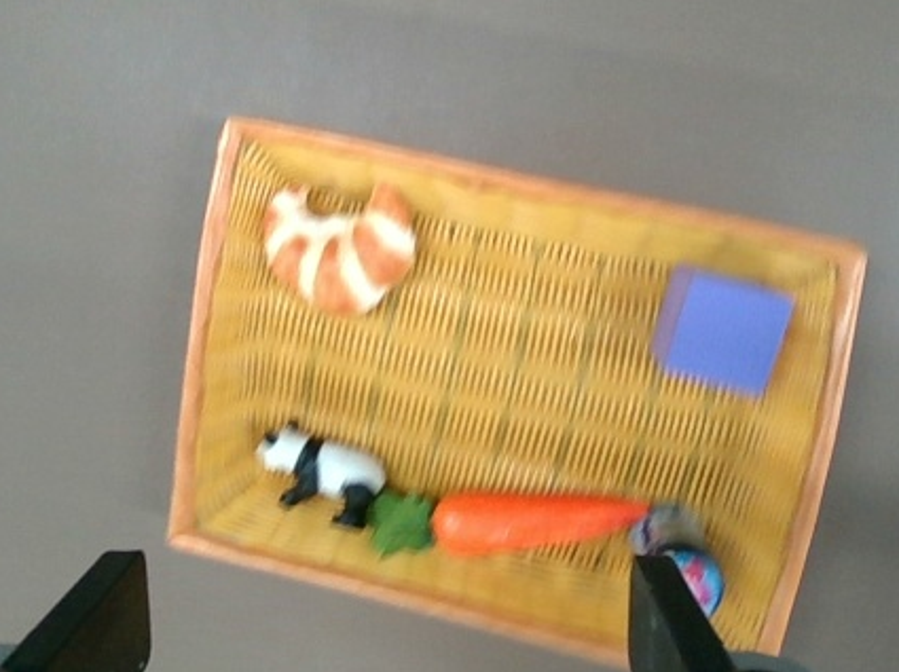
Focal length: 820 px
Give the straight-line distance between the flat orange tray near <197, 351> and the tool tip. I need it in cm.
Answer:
About 39.4 centimeters
